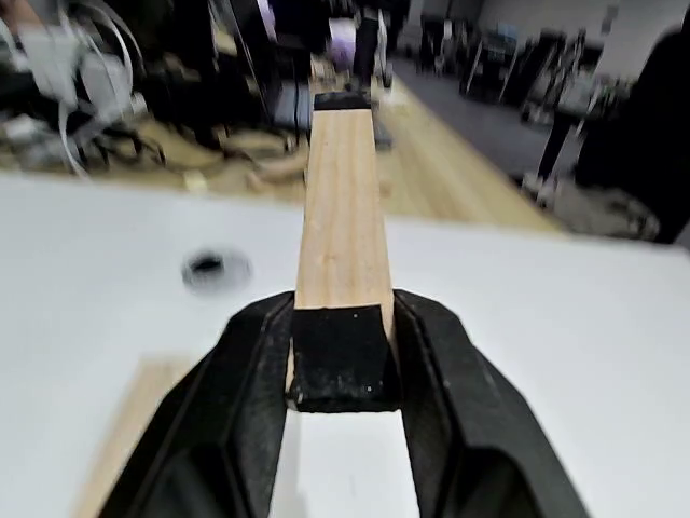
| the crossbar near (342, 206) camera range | 12.4 cm |
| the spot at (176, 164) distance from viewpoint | 44.9 cm |
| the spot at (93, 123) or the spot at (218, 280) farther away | The spot at (93, 123) |
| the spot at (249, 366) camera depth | 6.3 cm |
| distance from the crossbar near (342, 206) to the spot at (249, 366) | 7.7 cm |
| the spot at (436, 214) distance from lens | 45.2 cm |
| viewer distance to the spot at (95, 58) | 42.2 cm |
